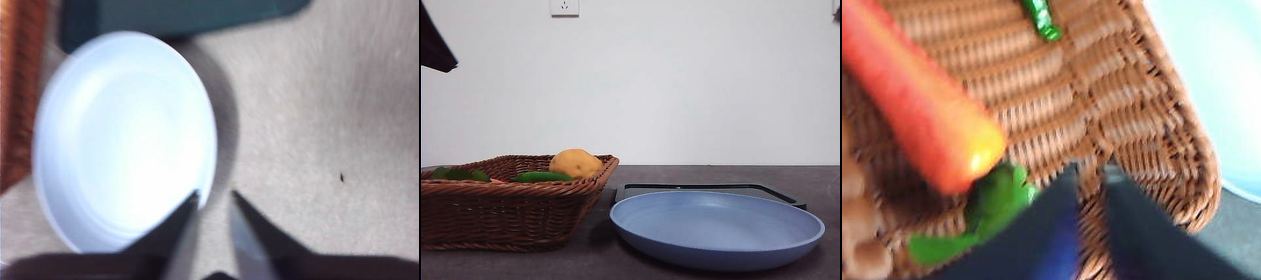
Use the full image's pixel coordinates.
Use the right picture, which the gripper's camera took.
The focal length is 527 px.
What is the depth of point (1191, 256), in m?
0.084
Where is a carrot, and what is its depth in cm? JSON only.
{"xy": [898, 71], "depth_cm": 24.3}
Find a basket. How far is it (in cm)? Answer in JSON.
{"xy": [1159, 131], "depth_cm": 29.7}
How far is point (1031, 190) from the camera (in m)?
0.249
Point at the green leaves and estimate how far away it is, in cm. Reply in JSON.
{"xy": [984, 205], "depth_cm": 23.6}
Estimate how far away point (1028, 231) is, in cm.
9.3
